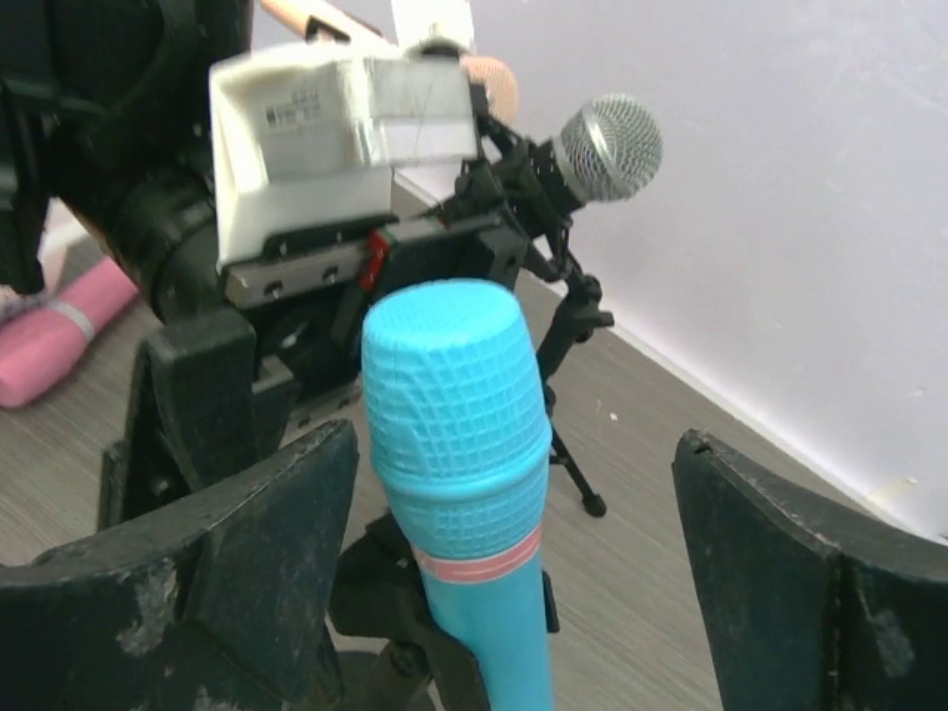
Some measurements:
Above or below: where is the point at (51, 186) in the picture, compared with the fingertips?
above
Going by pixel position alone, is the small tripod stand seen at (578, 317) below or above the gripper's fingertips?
above
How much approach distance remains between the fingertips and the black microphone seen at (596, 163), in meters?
0.185 meters
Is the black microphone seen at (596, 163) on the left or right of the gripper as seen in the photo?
right
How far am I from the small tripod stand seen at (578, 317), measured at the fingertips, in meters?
0.243 meters
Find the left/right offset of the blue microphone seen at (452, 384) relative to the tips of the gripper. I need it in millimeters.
left 12 millimeters
